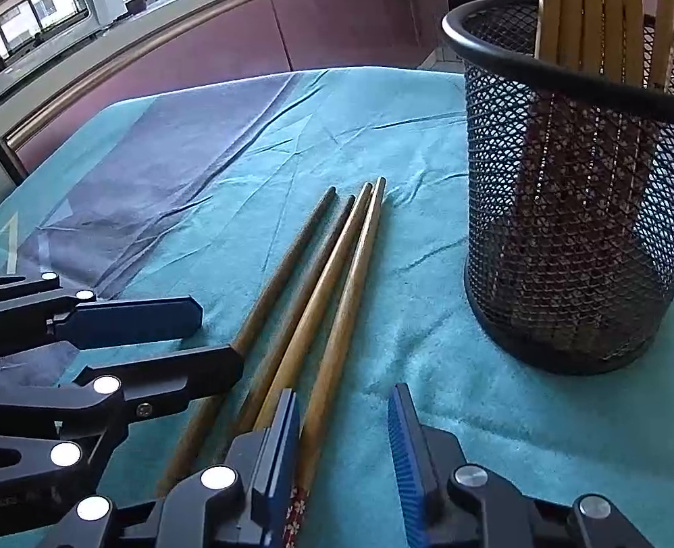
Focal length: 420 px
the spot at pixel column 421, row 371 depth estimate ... 13.1 cm
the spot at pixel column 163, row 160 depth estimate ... 28.0 cm
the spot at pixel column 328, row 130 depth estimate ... 24.8 cm
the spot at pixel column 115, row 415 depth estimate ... 9.1 cm
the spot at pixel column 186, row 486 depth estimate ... 7.2 cm
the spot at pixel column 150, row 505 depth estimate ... 7.0 cm
